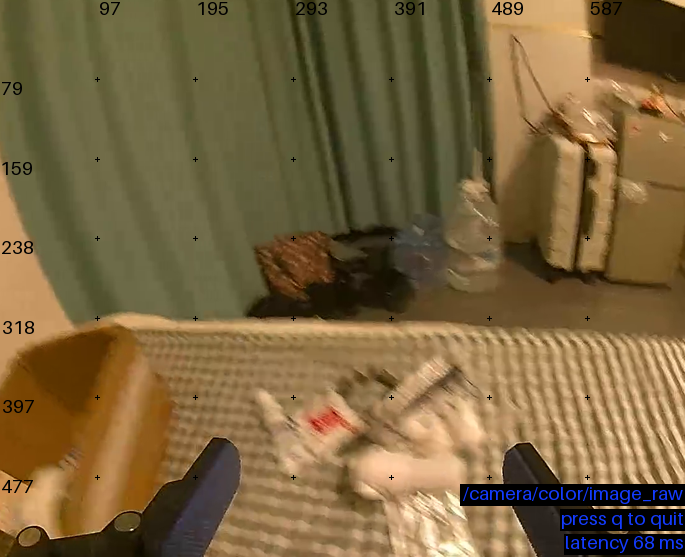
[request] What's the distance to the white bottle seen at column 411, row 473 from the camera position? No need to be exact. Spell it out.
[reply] Two hundred eighty-seven millimetres
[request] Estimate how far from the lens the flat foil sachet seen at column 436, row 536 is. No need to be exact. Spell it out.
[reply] Two hundred sixty millimetres
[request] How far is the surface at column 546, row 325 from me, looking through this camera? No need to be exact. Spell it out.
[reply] One thousand two hundred seventy-five millimetres
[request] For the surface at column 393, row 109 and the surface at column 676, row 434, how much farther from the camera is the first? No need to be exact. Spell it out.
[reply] One thousand five hundred six millimetres
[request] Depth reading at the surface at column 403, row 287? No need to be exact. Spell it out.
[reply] One thousand five hundred forty millimetres
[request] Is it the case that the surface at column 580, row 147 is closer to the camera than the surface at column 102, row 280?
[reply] No
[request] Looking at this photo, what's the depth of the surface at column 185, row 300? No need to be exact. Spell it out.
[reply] One thousand fifty-six millimetres
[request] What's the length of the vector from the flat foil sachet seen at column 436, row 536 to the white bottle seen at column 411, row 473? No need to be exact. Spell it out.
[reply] Sixty-one millimetres
